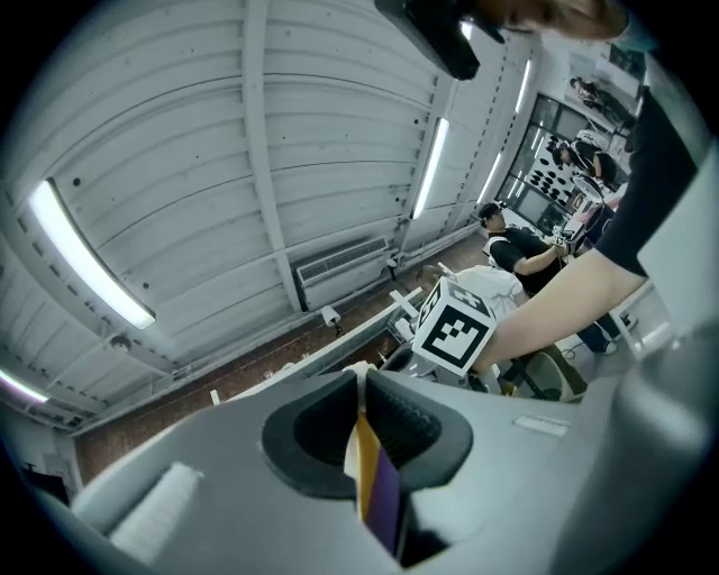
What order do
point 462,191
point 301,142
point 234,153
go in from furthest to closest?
point 462,191
point 301,142
point 234,153

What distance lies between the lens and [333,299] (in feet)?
7.606

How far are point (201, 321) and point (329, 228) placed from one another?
6.013 ft

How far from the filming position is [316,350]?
198.1 cm

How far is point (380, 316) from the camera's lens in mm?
1656

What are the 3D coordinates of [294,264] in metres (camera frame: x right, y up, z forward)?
(-0.736, 0.277, 1.880)

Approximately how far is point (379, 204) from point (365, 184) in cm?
40.0

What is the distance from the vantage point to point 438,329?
0.499 ft

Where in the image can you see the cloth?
[370,462]

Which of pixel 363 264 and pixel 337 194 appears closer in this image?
pixel 337 194

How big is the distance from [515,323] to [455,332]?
3.90 inches

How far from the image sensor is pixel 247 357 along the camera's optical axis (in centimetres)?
179.3

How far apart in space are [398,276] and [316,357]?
2.066 m

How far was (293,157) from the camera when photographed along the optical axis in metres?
1.096

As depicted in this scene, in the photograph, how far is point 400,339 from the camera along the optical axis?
6.845ft

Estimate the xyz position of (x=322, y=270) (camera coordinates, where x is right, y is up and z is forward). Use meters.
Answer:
(-0.392, 0.201, 1.832)

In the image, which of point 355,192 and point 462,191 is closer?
point 355,192

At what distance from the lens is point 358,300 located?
252.0 cm
